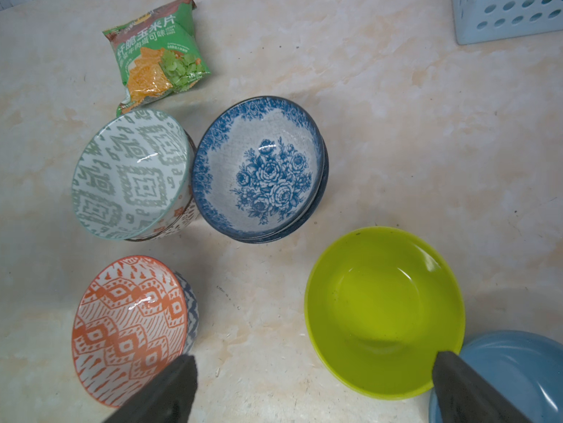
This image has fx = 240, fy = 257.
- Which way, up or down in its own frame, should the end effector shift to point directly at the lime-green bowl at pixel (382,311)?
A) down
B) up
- A) down
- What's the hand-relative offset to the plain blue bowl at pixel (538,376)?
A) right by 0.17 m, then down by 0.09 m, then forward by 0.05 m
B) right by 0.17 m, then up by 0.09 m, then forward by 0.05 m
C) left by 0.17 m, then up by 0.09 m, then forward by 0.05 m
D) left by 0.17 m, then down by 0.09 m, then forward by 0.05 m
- A) right by 0.17 m, then down by 0.09 m, then forward by 0.05 m
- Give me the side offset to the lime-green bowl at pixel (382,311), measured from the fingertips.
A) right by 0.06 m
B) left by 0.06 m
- A) right by 0.06 m
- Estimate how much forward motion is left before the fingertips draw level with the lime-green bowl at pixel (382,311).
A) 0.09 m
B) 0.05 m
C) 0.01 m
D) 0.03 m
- A) 0.09 m
